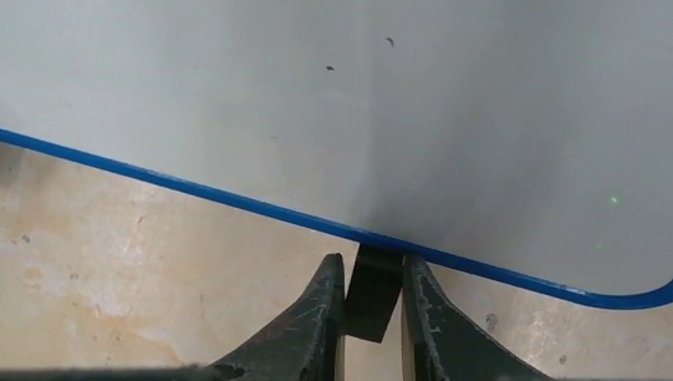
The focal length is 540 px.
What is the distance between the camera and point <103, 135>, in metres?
0.162 metres
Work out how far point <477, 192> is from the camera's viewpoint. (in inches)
5.3 inches
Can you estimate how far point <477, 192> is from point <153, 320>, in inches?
4.9 inches
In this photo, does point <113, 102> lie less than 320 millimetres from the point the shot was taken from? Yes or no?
yes
